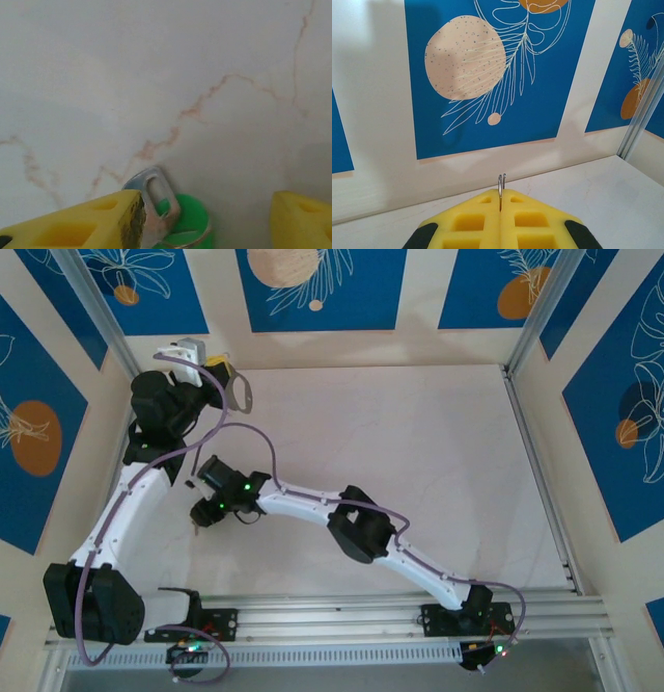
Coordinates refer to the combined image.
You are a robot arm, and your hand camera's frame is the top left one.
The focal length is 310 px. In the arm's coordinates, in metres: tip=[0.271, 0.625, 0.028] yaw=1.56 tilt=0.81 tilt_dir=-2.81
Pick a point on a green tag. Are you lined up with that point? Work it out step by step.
Green tag: pixel (183, 248)
Going straight down, the gripper lands at: (217, 203)
Error right in the image ≈ -0.010 m
Error up in the image ≈ -0.013 m
Image right, in the arm's axes = (cos(yaw), sin(yaw)) = (cos(1.56), sin(1.56)) = (0.011, 1.000)
Image up, in the arm's axes = (-sin(yaw), cos(yaw)) = (-1.000, 0.011)
Move = error right × image right + error up × image up = -0.010 × (0.011, 1.000) + (-0.013) × (-1.000, 0.011) = (0.013, -0.010) m
Target = tip + move = (0.271, 0.625) + (0.013, -0.010) = (0.284, 0.615) m
Distance to move = √(0.013² + (-0.010)²) = 0.016 m
Lined up (within 0.02 m)? 0.016 < 0.02, so yes
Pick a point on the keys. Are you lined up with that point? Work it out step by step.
Keys: pixel (155, 198)
Going straight down, the gripper lands at: (217, 203)
Error right in the image ≈ -0.023 m
Error up in the image ≈ 0.002 m
Image right, in the arm's axes = (cos(yaw), sin(yaw)) = (cos(1.56), sin(1.56)) = (0.011, 1.000)
Image up, in the arm's axes = (-sin(yaw), cos(yaw)) = (-1.000, 0.011)
Move = error right × image right + error up × image up = -0.023 × (0.011, 1.000) + 0.002 × (-1.000, 0.011) = (-0.002, -0.023) m
Target = tip + move = (0.271, 0.625) + (-0.002, -0.023) = (0.269, 0.602) m
Distance to move = √((-0.002)² + (-0.023)²) = 0.023 m
Lined up (within 0.02 m)? 0.023 ≥ 0.02, so no
